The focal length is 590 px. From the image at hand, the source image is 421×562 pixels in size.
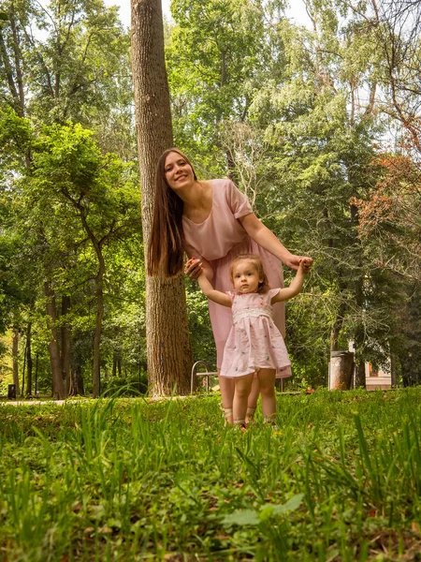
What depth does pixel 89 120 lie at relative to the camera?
2602 cm

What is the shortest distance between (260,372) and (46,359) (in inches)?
1384

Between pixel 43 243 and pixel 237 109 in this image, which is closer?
pixel 43 243

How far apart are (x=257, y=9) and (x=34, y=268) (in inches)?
615

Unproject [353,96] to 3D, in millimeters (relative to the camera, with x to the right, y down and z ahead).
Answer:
(5796, -7468, 23844)

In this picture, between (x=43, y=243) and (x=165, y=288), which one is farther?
(x=43, y=243)

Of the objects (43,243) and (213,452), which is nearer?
(213,452)

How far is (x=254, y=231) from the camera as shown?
13.9 feet

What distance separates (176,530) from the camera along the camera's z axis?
1.62 meters

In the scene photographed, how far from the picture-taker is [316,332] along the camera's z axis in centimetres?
2314

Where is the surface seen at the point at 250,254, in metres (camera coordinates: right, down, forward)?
(0.28, -0.19, 4.18)

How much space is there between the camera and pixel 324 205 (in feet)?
75.8

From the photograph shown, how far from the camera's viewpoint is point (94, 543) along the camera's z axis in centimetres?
156

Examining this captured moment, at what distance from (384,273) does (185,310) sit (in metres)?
15.2

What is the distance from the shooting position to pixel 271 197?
24656 mm

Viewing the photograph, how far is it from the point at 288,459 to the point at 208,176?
23.7 meters

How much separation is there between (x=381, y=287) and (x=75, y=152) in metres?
13.1

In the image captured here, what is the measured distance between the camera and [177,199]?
4395 millimetres

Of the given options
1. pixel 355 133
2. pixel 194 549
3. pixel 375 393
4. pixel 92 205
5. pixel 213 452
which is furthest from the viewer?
pixel 355 133

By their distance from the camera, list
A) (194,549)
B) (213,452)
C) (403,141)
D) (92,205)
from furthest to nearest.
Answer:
1. (92,205)
2. (403,141)
3. (213,452)
4. (194,549)

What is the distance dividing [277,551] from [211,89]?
93.4 feet

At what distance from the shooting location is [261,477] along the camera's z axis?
2061 mm

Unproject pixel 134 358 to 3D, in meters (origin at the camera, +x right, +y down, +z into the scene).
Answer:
(-3.61, 3.66, 27.80)
